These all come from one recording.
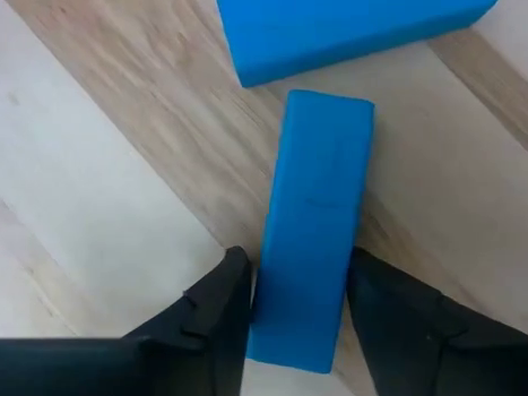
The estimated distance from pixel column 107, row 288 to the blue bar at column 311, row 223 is 67 millimeters.
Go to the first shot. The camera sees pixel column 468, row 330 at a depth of 60 millimeters.
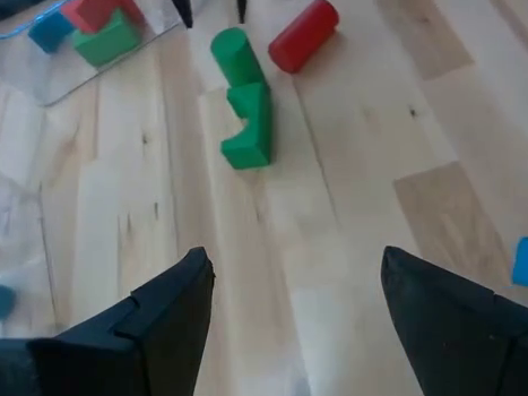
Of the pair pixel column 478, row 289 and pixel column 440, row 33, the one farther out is pixel column 440, row 33.
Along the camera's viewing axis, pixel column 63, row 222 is 329 millimeters out.
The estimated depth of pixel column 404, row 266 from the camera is 91 millimeters.
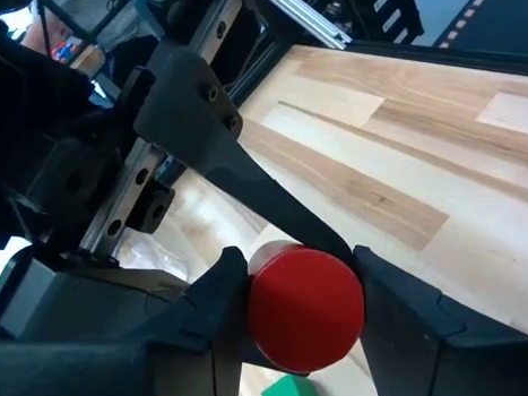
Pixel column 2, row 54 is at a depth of 91 millimeters.
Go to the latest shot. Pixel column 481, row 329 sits 60 millimeters from the camera.
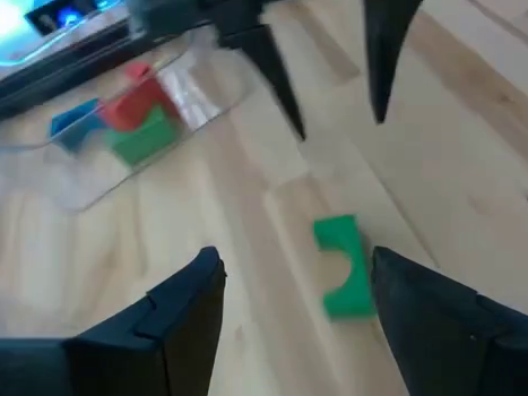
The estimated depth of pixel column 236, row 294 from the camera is 266 millimeters.
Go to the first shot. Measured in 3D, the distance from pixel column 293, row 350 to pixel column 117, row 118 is 87 millimeters.
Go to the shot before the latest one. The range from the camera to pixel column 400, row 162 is 337 millimeters.
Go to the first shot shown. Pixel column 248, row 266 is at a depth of 93 millimeters.
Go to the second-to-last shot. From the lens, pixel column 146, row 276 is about 125 millimeters away.
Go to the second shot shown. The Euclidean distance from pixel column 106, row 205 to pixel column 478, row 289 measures 307 millimeters.
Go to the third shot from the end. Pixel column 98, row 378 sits 46 millimeters from the camera.
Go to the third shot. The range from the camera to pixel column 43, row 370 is 36 millimeters.
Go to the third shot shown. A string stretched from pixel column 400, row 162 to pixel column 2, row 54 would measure 311 millimeters.
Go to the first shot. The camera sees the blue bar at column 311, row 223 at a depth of 97 millimeters.
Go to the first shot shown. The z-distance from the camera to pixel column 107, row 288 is 114 millimeters.
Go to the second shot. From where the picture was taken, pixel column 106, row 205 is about 323 millimeters away.
